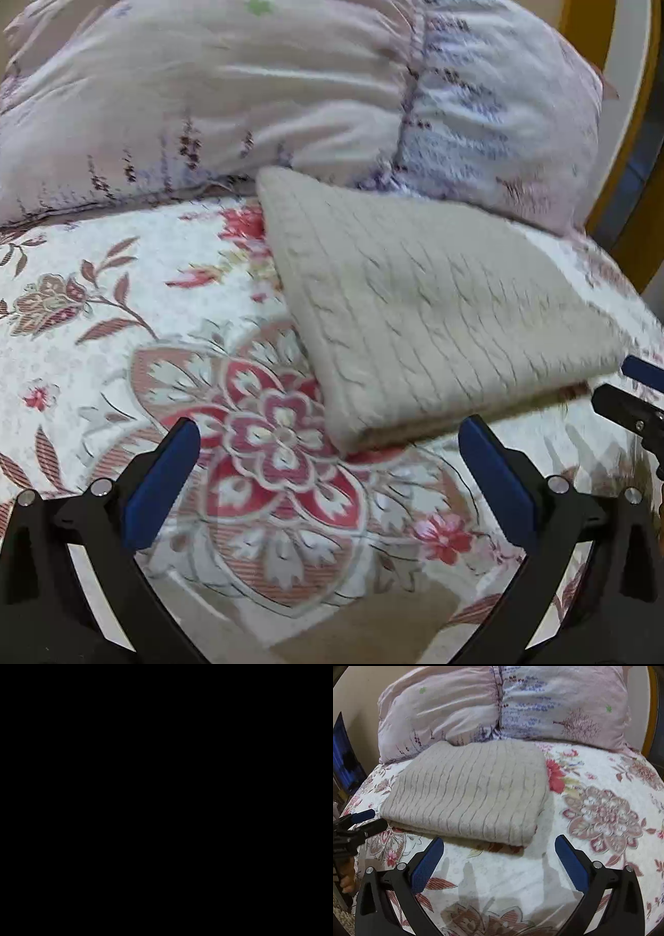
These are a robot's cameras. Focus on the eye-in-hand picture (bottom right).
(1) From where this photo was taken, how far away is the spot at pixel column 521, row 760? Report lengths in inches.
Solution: The depth is 7.7 inches.
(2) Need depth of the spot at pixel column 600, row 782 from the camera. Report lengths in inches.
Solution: About 7.7 inches.
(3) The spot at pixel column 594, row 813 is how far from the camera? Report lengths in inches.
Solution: That's 6.3 inches.
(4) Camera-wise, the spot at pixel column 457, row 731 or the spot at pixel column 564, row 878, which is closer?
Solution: The spot at pixel column 564, row 878.
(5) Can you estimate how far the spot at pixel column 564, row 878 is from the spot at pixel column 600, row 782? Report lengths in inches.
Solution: Straight line: 7.4 inches.
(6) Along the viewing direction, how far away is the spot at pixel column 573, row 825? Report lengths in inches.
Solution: That's 6.1 inches.
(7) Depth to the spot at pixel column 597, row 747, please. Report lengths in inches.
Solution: I'd say 11.1 inches.
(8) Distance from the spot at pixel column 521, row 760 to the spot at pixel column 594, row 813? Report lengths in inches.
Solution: Roughly 5.4 inches in a straight line.
